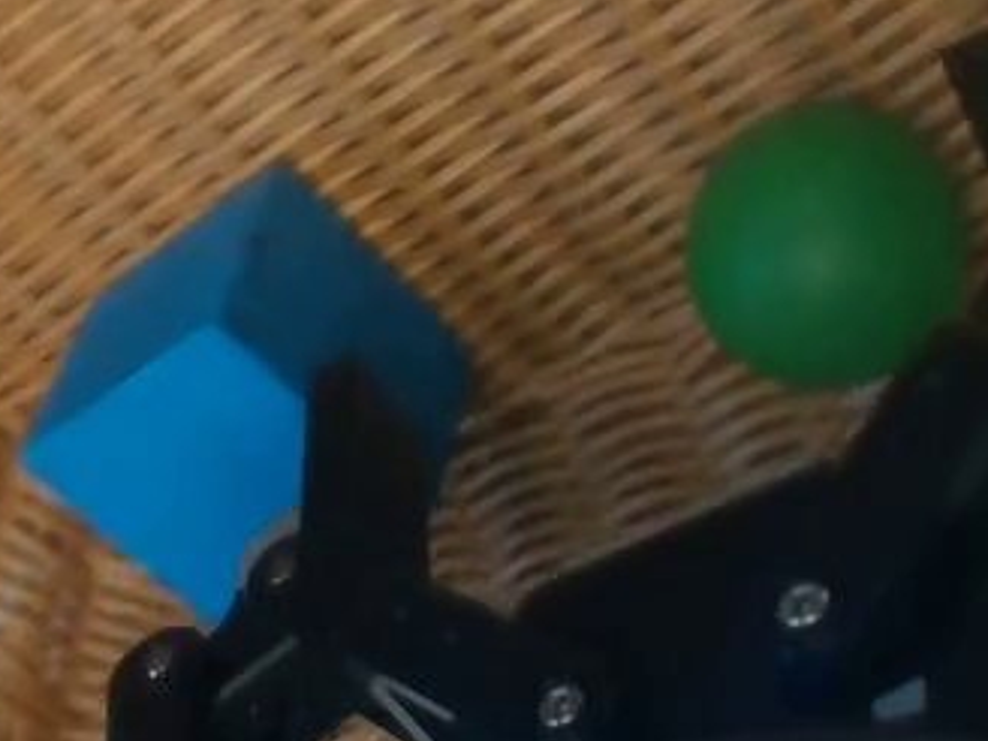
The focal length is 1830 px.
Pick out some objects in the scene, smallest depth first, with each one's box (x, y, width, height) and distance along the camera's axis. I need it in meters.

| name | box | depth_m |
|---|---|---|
| green ball | [687, 102, 283, 287] | 0.264 |
| blue cube | [24, 169, 446, 452] | 0.289 |

